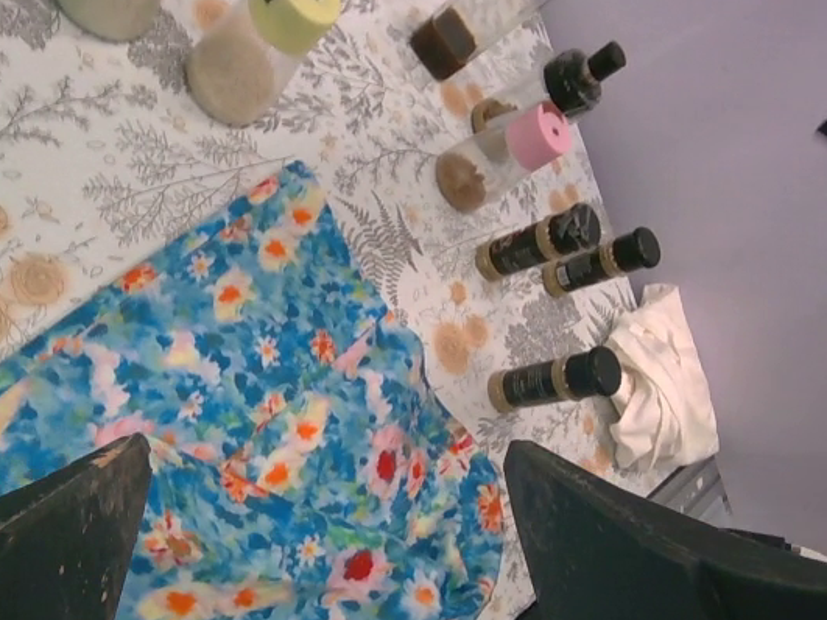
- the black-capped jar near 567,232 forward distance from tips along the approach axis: 33 centimetres
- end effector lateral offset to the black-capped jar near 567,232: 19 centimetres right
